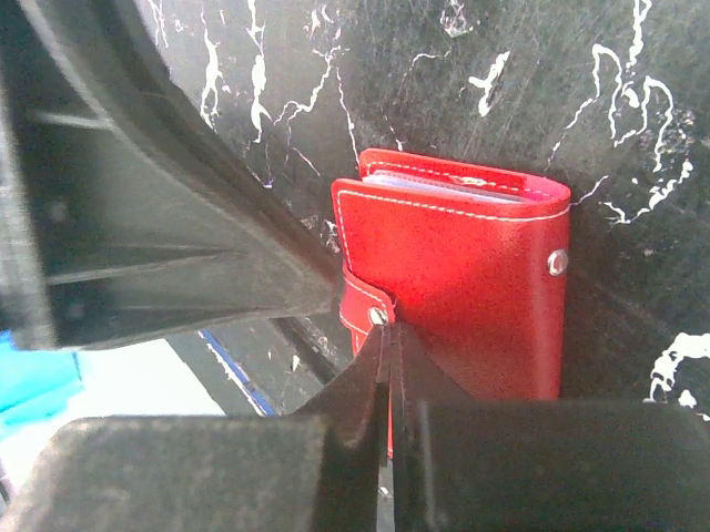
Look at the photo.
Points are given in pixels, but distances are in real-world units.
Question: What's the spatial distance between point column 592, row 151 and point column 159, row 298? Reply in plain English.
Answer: Point column 159, row 298 lies at a distance from point column 592, row 151 of about 0.126 m.

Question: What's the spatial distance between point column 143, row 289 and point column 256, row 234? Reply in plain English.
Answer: Point column 256, row 234 lies at a distance from point column 143, row 289 of about 0.037 m.

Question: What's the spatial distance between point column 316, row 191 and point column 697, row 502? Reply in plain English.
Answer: Point column 697, row 502 lies at a distance from point column 316, row 191 of about 0.168 m.

